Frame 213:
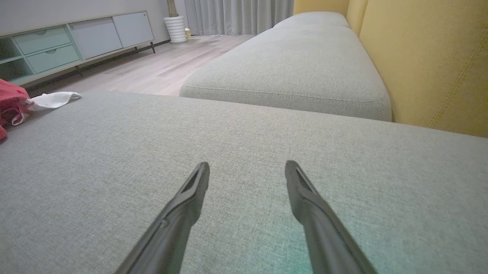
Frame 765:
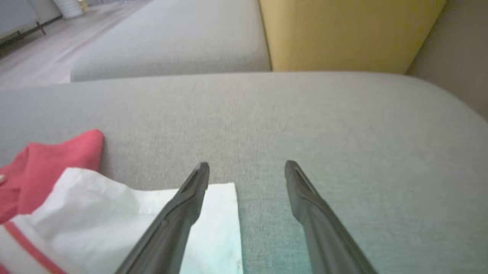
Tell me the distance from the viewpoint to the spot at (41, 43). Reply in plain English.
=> 179.5 cm from the camera.
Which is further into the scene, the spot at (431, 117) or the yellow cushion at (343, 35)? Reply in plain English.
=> I think the yellow cushion at (343, 35).
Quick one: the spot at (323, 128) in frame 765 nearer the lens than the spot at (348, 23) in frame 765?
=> yep
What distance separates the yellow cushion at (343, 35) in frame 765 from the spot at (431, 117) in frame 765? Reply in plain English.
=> 23.0 cm or so.
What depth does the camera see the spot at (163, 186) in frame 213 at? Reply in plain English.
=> It's about 16.7 cm away.
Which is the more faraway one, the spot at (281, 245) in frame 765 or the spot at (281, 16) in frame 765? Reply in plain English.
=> The spot at (281, 16) in frame 765 sits farther back.
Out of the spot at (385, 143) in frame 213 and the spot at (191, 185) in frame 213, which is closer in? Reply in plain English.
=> The spot at (191, 185) in frame 213, by the look of it.
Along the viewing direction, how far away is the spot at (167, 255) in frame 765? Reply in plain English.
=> Around 6.2 cm.
